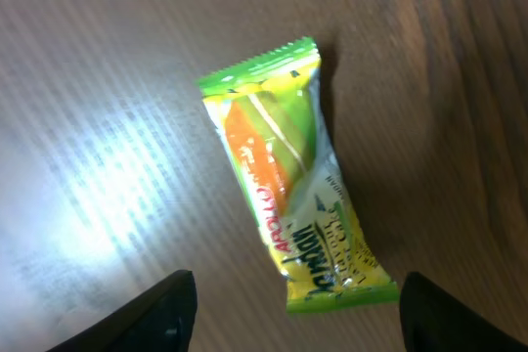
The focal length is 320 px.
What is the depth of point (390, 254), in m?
0.171
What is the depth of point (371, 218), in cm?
16.7
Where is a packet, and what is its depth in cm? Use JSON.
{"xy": [261, 93], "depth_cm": 13.1}
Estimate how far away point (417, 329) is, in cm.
8.3
